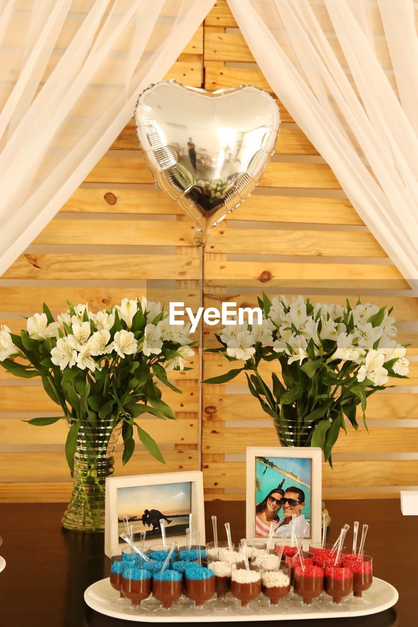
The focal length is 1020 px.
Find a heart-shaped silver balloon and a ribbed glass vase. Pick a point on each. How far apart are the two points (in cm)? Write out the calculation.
Heart-shaped silver balloon: at (207, 145), depth ≈ 221.8 cm
Ribbed glass vase: at (91, 475), depth ≈ 198.6 cm
Offset across the image ≈ 71.5 cm
Depth offset = 221.8 − 198.6 = 23.2 cm
Straight-line distance = √(offset across the image² + depth offset²) = √(71.5² + 23.2²) = 75.2 cm
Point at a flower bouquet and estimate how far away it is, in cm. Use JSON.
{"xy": [315, 364], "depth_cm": 196.0}
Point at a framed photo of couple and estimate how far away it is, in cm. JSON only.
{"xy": [283, 492], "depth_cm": 189.8}
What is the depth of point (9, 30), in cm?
224.5
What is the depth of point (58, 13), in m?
2.248
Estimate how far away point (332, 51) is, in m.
2.317
